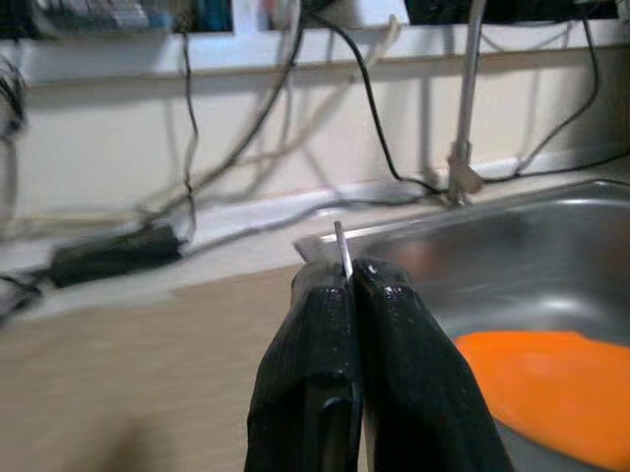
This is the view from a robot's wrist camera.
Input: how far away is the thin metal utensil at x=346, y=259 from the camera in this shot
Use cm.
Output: It's about 9.8 centimetres away.
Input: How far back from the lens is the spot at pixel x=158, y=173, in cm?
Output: It's 47.6 centimetres away.
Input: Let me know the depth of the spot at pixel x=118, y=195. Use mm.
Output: It's about 469 millimetres away.
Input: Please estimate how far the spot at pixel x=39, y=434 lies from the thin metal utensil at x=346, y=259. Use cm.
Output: 27.0 centimetres
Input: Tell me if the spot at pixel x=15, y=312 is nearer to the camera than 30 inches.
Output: Yes
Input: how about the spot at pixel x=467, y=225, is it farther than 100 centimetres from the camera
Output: No
